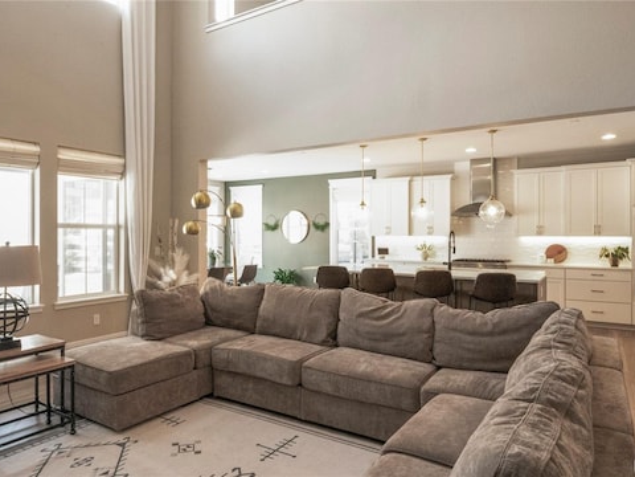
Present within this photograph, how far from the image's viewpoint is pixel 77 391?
334 cm

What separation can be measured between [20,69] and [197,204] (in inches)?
93.6

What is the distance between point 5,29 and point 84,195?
1826 mm

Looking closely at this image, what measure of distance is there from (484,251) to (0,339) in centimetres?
732

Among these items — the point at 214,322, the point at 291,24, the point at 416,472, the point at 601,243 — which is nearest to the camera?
the point at 416,472

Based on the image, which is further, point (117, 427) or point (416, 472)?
point (117, 427)

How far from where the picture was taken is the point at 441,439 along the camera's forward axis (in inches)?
79.4

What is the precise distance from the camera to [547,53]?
157 inches

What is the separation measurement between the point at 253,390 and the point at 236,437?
502 mm

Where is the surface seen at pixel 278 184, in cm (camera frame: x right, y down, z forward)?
(-88, -119, 1035)

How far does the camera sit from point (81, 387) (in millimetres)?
3309

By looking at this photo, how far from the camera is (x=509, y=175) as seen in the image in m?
8.05

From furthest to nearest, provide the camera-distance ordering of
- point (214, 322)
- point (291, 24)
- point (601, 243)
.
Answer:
point (601, 243) → point (291, 24) → point (214, 322)

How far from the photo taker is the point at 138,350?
3495 mm

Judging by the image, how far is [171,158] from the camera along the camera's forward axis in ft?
20.9

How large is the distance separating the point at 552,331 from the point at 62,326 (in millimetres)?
4818

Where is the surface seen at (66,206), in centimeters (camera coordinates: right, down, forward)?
(-285, -37, 518)

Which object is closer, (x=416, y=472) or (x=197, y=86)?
(x=416, y=472)

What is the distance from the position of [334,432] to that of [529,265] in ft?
18.9

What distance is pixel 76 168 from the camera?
16.9 ft

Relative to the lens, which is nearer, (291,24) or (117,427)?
(117,427)

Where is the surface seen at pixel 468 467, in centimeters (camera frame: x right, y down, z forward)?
(37, 56, 115)

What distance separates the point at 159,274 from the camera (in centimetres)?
612
